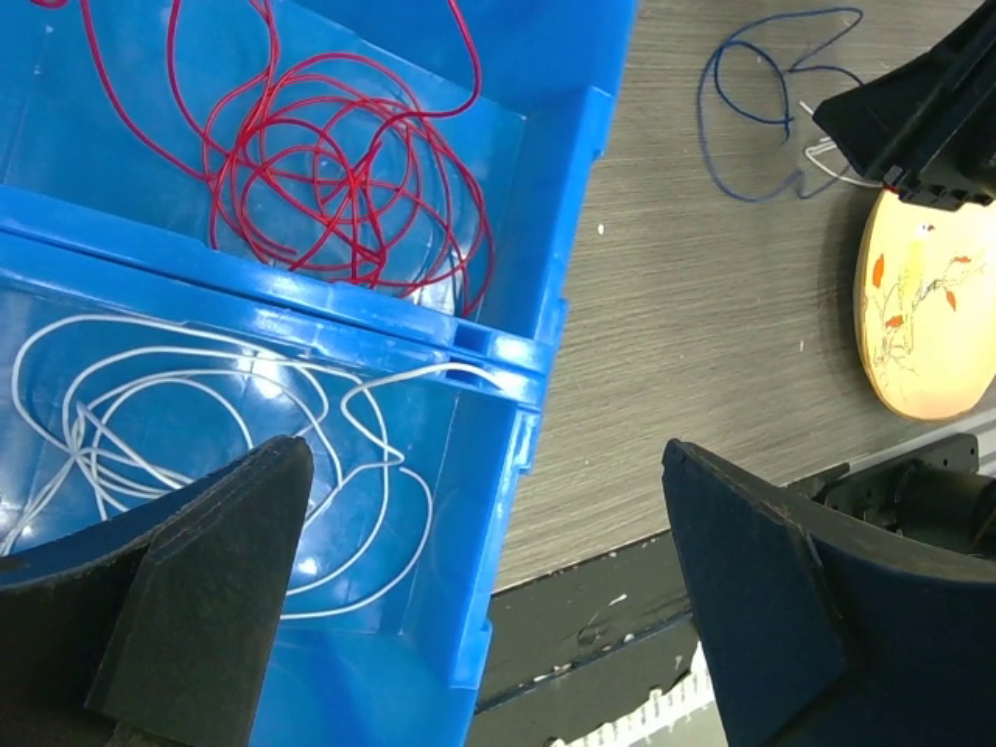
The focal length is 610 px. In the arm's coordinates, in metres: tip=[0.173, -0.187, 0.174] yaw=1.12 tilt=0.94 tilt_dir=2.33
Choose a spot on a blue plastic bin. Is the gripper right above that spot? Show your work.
Blue plastic bin: at (385, 673)
Where the gripper would land: (344, 407)
Offset right in the image ≈ 0.009 m
Offset up in the image ≈ -0.115 m
Image right, in the arm's axes = (cos(yaw), sin(yaw)) = (cos(1.12), sin(1.12)) = (0.436, 0.900)
Image up, in the arm's axes = (-sin(yaw), cos(yaw)) = (-0.900, 0.436)
Move = offset right × image right + offset up × image up = 0.009 × (0.436, 0.900) + (-0.115) × (-0.900, 0.436) = (0.107, -0.042) m
Goal = tip + move = (0.173, -0.187) + (0.107, -0.042) = (0.280, -0.229) m
Length of the move = √(0.107² + (-0.042)²) = 0.115 m
Lined up (within 0.02 m)? 0.115 ≥ 0.02, so no
